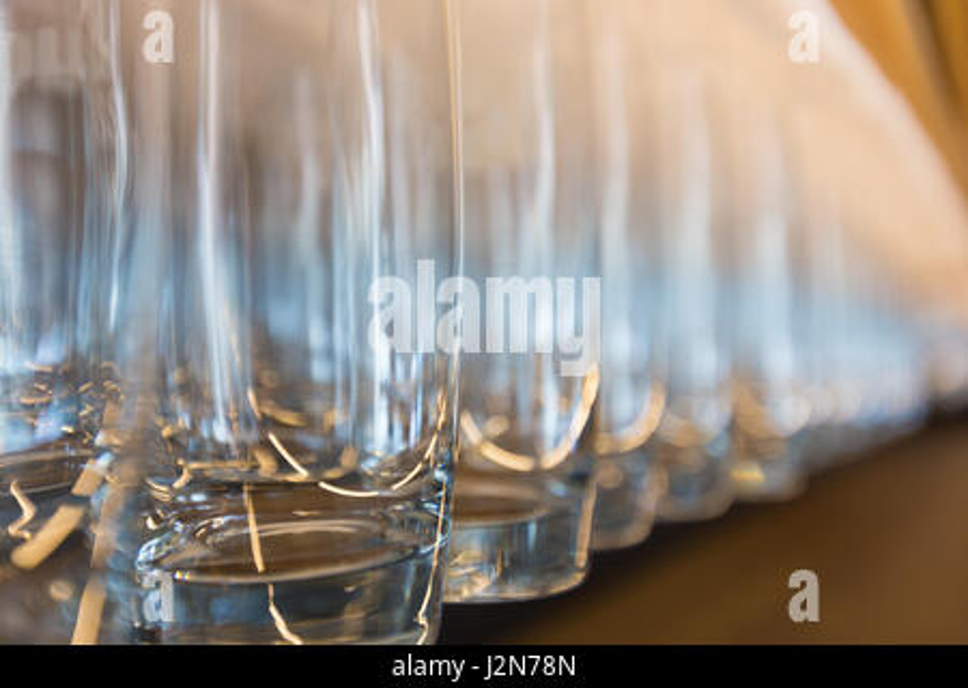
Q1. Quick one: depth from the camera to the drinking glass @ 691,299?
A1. About 53.8 cm

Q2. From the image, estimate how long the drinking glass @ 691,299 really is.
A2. About 15.0 cm

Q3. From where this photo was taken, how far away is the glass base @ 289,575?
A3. About 26.5 cm

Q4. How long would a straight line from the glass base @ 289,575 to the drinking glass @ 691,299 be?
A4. About 29.6 cm

